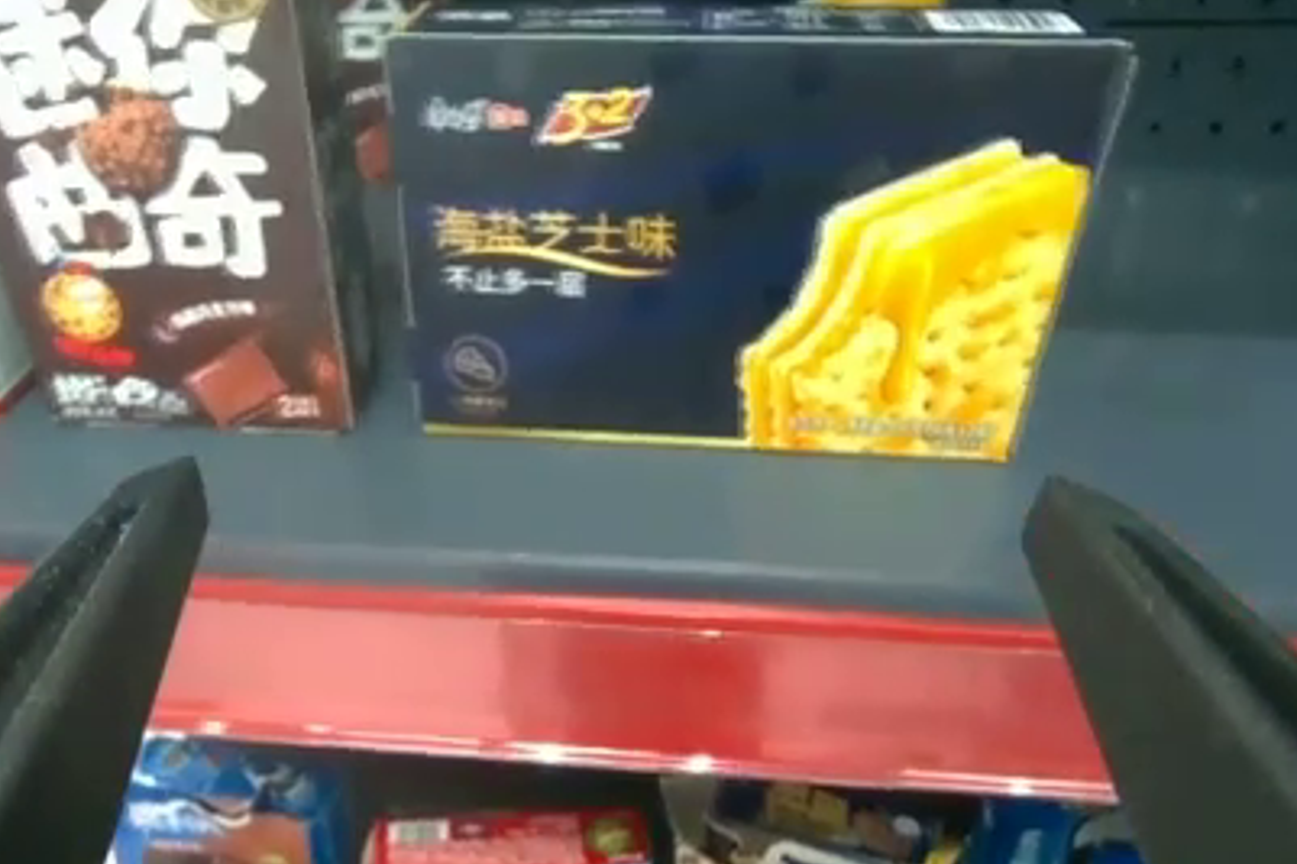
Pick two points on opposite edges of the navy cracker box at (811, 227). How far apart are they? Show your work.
True size: about 15.6 cm
Endpoints: (401, 208), (1077, 240)
Size in pixels = sqrt((1077 - 401)^2 + (240 - 208)^2) = 677 px
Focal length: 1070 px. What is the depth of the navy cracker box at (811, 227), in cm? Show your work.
Depth = focal length * true size / size in pixels = 1070 * 15.6 / 677 = 24.7 cm
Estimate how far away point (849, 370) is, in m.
0.268
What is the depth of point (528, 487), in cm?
27.3
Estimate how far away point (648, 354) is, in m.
0.273
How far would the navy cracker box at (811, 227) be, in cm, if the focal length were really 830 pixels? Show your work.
Depth = focal length * true size / size in pixels = 830 * 15.6 / 677 = 19.1 cm
